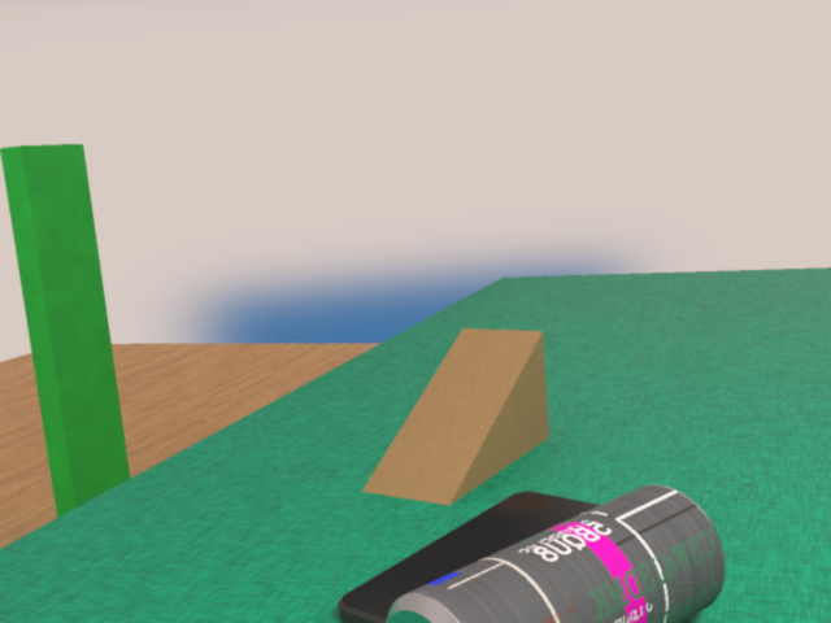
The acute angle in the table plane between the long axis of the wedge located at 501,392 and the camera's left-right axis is 57°.
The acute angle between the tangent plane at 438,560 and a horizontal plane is 0°.
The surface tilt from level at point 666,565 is 64°.
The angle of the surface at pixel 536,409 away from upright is 0°.
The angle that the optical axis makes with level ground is 10°.
